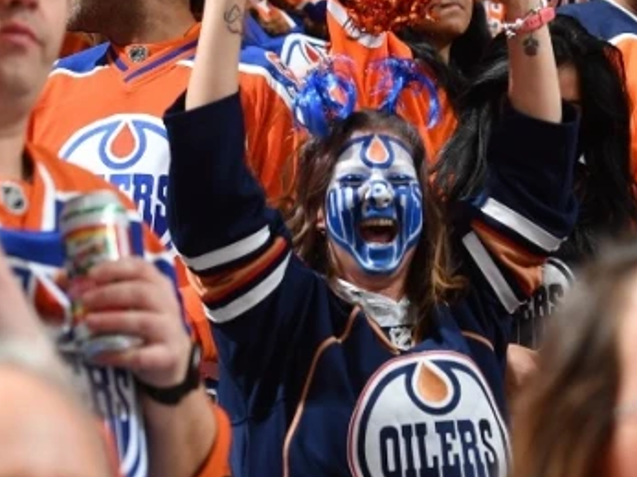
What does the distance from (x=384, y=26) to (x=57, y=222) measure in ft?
6.40

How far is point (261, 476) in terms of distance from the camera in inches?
166

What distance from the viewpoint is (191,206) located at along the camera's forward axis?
4.03 meters

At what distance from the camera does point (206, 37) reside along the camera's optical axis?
13.1ft

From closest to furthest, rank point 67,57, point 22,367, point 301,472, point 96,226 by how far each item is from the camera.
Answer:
point 22,367
point 96,226
point 301,472
point 67,57

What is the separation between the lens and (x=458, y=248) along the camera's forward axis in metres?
4.59

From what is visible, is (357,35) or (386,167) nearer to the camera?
(386,167)

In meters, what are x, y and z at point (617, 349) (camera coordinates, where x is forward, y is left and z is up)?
(2.27, -0.30, -0.11)

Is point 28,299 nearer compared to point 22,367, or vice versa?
point 22,367

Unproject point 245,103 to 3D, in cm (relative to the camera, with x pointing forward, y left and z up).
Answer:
(505, 16, 30)

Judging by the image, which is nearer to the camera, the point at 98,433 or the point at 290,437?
the point at 98,433

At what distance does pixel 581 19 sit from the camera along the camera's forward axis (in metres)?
6.01

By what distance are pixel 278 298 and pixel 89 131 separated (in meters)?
0.91

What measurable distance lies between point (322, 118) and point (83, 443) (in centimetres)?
262

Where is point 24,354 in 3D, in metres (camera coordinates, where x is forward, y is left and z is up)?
(2.20, 0.28, -0.11)

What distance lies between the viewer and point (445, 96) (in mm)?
5501

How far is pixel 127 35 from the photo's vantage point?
5317 millimetres

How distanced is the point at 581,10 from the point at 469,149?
4.22ft

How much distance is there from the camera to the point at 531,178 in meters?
4.54

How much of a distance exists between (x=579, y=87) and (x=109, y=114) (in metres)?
1.07

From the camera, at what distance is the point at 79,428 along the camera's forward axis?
210 centimetres

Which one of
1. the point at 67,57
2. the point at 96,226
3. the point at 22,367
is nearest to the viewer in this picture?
the point at 22,367

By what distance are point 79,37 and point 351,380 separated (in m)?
2.14
